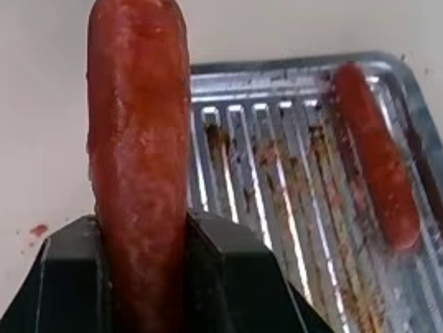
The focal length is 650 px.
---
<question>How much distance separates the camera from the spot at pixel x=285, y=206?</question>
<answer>28.6 cm</answer>
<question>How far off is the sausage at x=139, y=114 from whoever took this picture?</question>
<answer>8.6 cm</answer>
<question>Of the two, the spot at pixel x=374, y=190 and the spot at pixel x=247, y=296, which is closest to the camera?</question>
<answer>The spot at pixel x=247, y=296</answer>
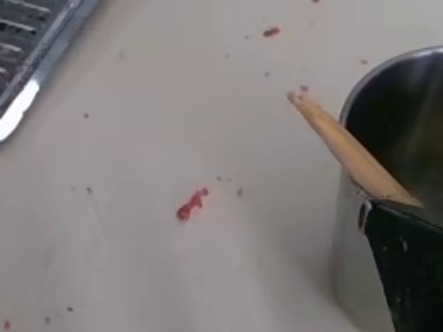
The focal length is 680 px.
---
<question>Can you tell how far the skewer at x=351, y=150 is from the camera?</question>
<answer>16.1 cm</answer>
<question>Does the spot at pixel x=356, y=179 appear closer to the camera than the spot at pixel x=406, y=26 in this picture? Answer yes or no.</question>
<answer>Yes</answer>
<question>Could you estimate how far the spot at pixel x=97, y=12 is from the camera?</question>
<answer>31.1 cm</answer>
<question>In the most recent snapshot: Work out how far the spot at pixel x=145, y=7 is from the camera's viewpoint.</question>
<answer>31.4 cm</answer>
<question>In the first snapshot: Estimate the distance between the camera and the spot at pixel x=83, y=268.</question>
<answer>7.8 cm</answer>
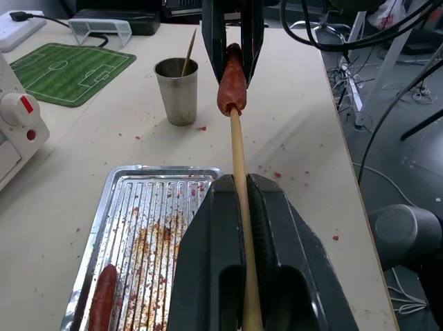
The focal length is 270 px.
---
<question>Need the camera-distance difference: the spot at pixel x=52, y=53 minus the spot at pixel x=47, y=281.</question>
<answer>34.1 cm</answer>
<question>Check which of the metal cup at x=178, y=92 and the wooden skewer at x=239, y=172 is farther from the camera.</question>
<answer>The metal cup</answer>
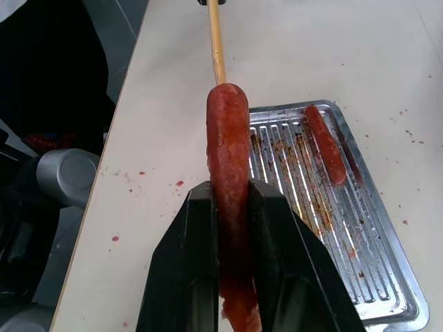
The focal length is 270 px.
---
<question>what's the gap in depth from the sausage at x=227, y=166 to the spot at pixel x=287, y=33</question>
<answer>28.2 cm</answer>
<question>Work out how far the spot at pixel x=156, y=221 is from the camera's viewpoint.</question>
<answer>25.8 cm</answer>
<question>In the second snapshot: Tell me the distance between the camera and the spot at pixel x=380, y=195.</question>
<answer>16.2 cm</answer>
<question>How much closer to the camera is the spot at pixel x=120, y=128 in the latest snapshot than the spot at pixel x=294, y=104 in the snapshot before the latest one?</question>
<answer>13.4 cm</answer>
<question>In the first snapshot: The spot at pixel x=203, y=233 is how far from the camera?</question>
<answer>8.7 cm</answer>
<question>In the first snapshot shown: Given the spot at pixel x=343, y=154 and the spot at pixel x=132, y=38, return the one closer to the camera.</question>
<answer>The spot at pixel x=132, y=38</answer>
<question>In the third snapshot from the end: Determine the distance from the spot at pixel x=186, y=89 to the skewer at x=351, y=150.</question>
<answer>13.8 cm</answer>
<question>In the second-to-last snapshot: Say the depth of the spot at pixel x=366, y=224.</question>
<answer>27.7 cm</answer>
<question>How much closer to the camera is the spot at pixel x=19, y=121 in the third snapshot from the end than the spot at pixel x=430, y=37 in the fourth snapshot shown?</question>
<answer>7.1 cm</answer>
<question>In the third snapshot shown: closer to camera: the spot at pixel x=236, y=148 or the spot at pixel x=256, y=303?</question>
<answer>The spot at pixel x=256, y=303</answer>
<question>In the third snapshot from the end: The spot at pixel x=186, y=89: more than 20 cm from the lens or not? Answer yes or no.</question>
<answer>Yes</answer>
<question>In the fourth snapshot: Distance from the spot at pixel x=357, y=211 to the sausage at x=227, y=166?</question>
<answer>20.3 cm</answer>
